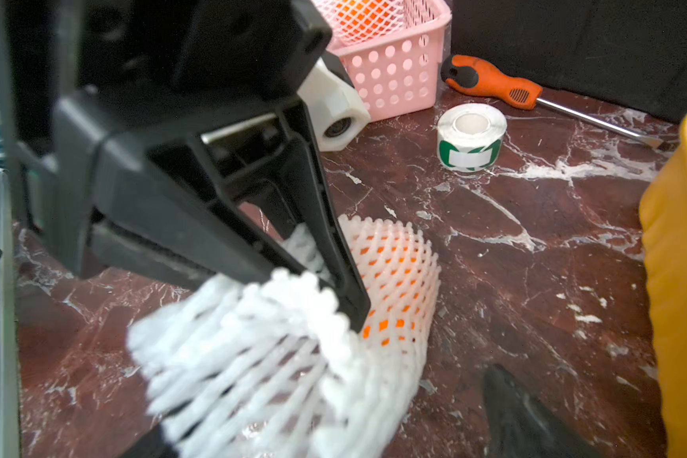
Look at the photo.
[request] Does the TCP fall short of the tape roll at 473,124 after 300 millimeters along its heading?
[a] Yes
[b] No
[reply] [b] No
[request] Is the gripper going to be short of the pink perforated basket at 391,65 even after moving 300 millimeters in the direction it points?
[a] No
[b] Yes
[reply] [a] No
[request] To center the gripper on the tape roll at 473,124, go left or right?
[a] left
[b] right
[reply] [b] right
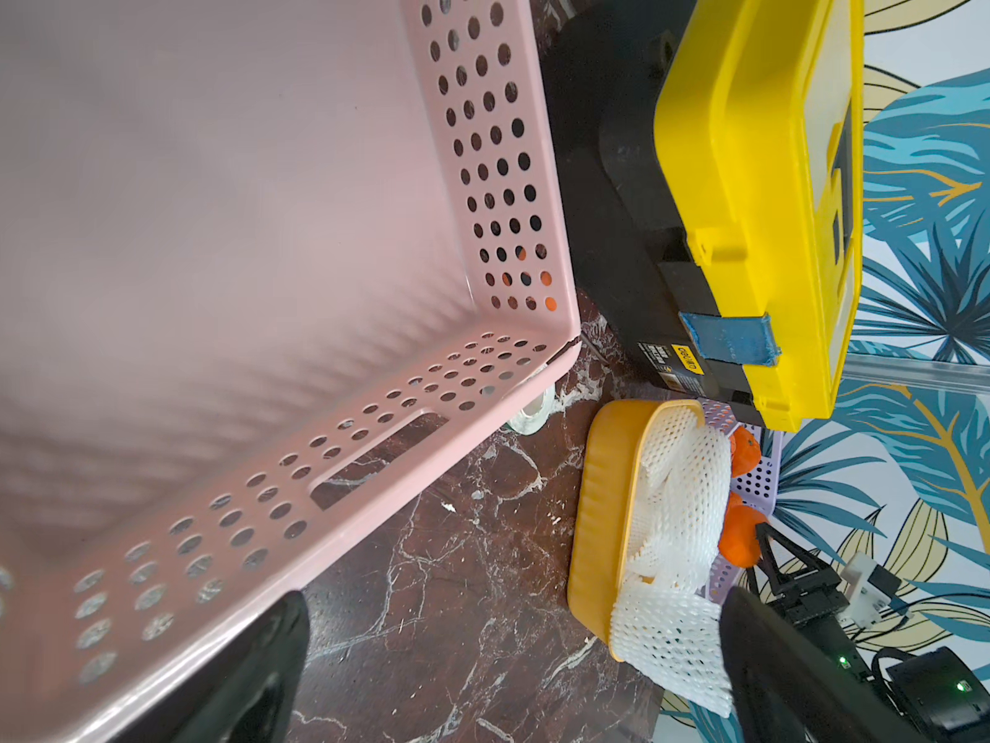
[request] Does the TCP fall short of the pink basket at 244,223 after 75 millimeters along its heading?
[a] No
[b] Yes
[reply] [b] Yes
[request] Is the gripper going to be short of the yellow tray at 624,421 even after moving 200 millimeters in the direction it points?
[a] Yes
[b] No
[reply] [a] Yes
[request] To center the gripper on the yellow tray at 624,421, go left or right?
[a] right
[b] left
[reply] [a] right
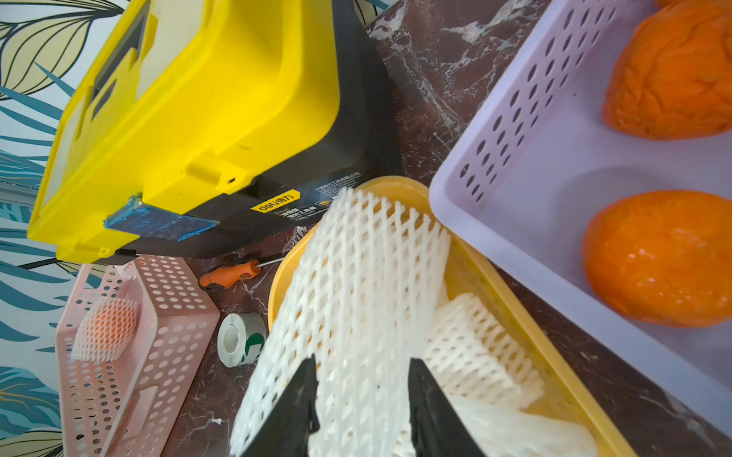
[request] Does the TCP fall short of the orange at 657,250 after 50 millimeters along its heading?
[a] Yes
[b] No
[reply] [b] No
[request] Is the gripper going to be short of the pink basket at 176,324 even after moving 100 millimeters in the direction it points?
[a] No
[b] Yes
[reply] [b] Yes
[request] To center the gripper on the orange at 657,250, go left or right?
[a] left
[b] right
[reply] [b] right
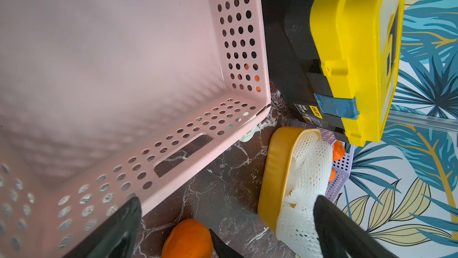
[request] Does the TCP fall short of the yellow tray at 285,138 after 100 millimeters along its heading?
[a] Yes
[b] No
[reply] [a] Yes
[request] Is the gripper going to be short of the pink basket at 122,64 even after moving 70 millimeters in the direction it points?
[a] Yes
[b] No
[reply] [a] Yes
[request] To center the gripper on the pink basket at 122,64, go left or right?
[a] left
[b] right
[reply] [a] left
